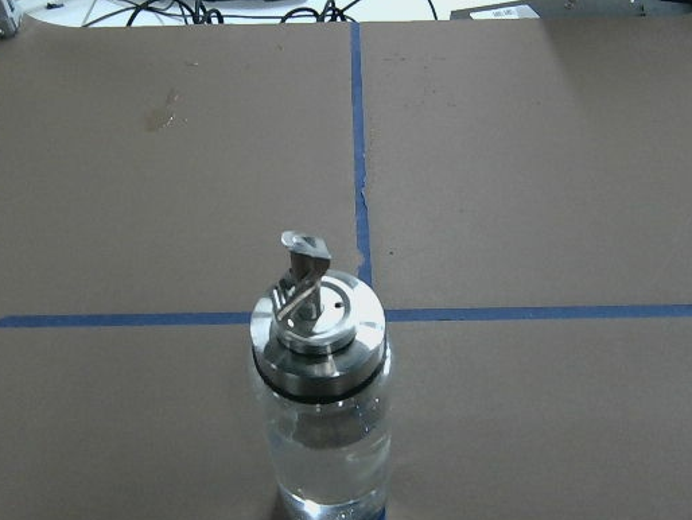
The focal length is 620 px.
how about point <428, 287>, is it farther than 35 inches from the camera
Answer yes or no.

No

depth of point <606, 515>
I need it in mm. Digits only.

350

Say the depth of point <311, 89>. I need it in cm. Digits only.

61.2

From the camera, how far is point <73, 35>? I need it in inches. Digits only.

26.5

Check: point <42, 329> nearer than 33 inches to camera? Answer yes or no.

Yes

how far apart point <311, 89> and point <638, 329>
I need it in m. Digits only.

0.366

